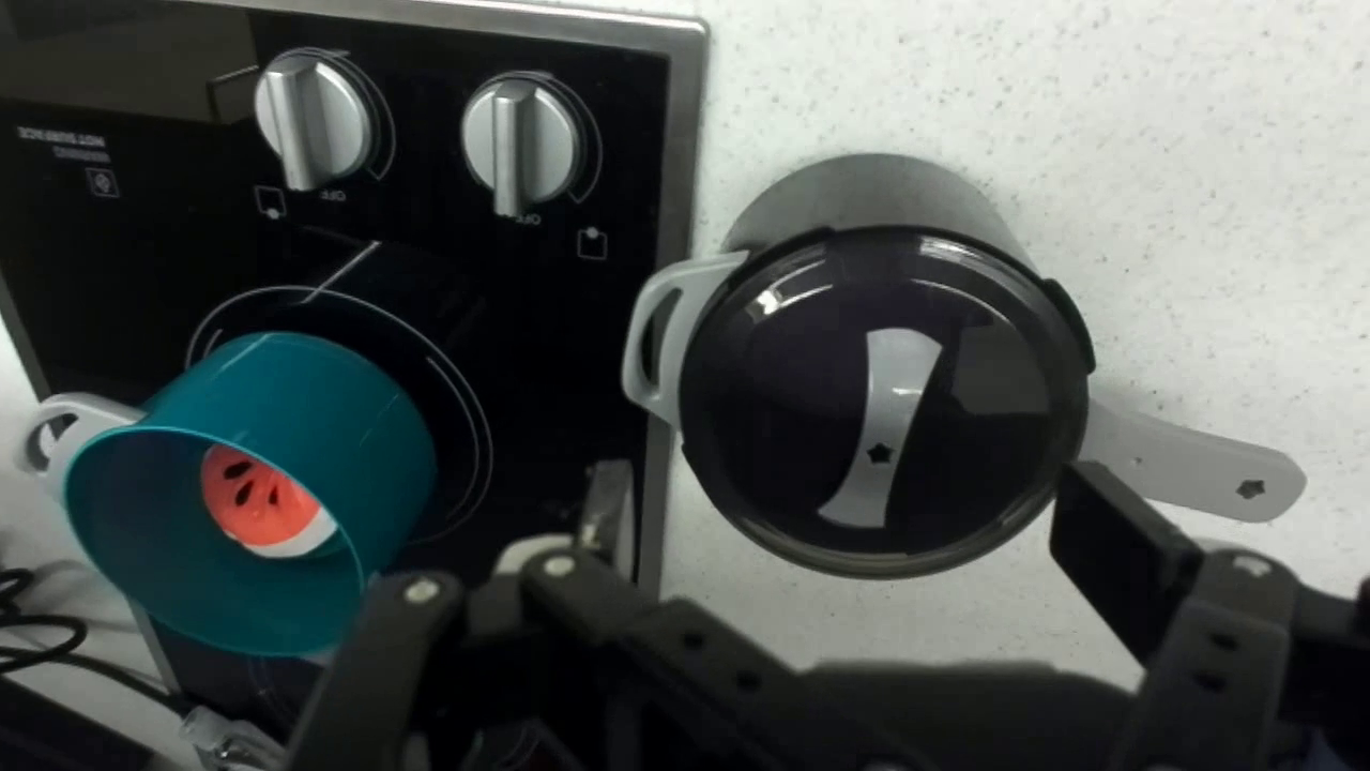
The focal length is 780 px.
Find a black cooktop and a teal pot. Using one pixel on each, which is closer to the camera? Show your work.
Black cooktop: pixel (108, 278), depth ≈ 32.8 cm
Teal pot: pixel (310, 408), depth ≈ 29.0 cm
Comparison: 29.0 < 32.8
Closer: teal pot
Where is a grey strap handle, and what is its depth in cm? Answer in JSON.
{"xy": [898, 402], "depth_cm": 20.3}
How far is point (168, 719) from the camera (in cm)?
50.8
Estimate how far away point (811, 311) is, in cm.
20.3
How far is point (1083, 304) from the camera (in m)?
0.285
